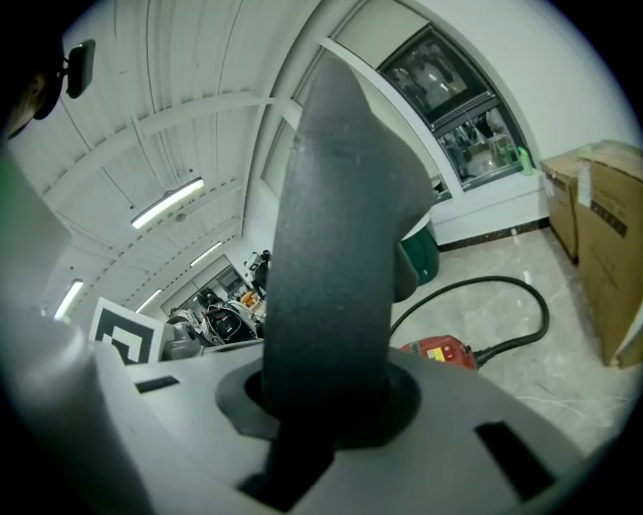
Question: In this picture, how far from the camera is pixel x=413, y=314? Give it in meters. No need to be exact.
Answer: 1.04

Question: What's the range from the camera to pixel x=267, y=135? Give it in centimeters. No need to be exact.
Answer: 187

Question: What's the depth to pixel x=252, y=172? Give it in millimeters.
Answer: 2671

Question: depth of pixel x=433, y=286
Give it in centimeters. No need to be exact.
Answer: 111

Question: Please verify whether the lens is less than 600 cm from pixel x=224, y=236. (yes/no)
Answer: Yes

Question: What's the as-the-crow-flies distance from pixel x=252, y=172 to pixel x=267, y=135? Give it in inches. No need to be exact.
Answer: 39

